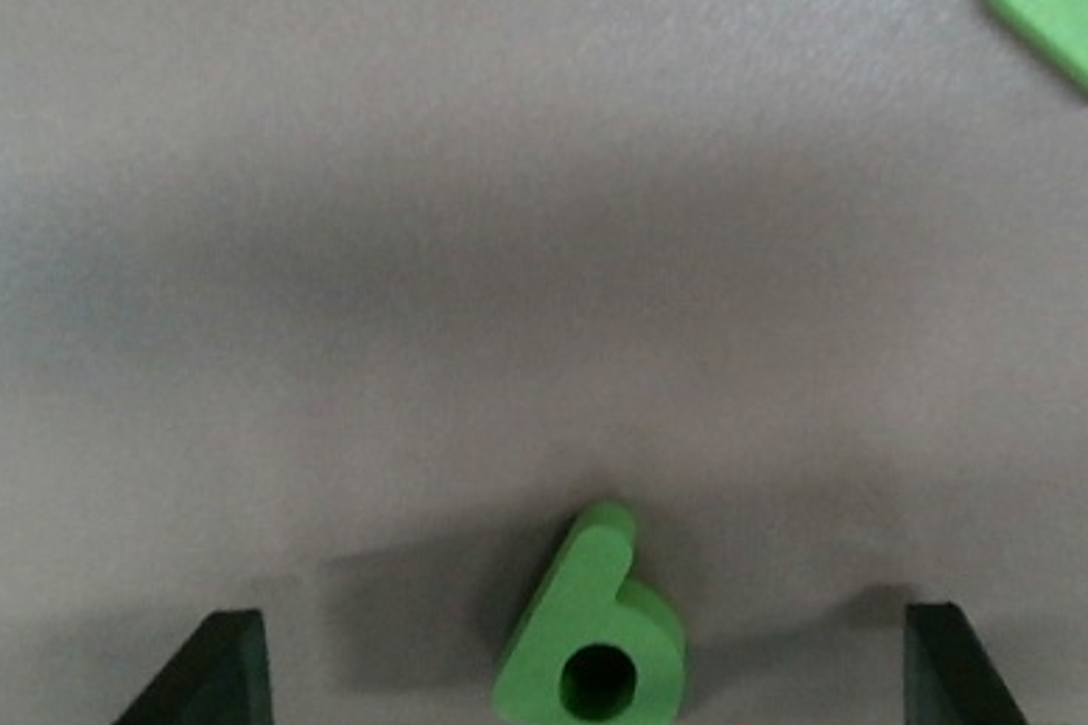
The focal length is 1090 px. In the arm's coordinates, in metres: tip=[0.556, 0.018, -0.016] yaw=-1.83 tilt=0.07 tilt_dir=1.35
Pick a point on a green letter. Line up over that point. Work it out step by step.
Green letter: pixel (588, 645)
Going straight down, the gripper lands at: (588, 625)
Error right in the picture: about 0.001 m
Error up in the picture: about 0.001 m
Picture right, in the arm's axes = (cos(yaw), sin(yaw)) = (cos(-1.83), sin(-1.83)) = (-0.256, -0.967)
Picture up, in the arm's axes = (-sin(yaw), cos(yaw)) = (0.967, -0.256)
Move = error right * picture right + error up * picture up = 0.001 * (-0.256, -0.967) + 0.001 * (0.967, -0.256) = (0.001, -0.001) m
New position = tip + move = (0.556, 0.018) + (0.001, -0.001) = (0.557, 0.017) m
Distance to move = sqrt(0.001^2 + (-0.001)^2) = 0.001 m
Already lined up (within 0.02 m)? 0.001 < 0.02, so yes
